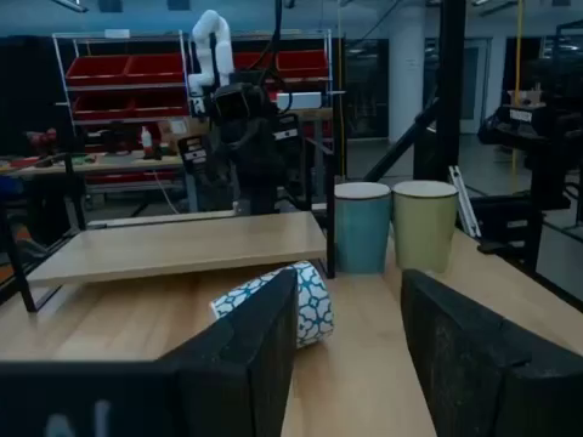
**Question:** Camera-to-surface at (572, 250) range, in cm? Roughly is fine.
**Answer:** 240 cm

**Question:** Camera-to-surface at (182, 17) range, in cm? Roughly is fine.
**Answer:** 394 cm

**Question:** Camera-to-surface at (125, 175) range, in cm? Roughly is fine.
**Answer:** 351 cm

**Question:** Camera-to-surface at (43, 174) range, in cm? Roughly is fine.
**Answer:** 276 cm

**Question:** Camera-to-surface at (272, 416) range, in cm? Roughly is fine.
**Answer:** 7 cm

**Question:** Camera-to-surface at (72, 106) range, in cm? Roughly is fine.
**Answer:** 374 cm

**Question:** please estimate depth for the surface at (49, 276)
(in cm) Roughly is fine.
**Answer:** 53 cm

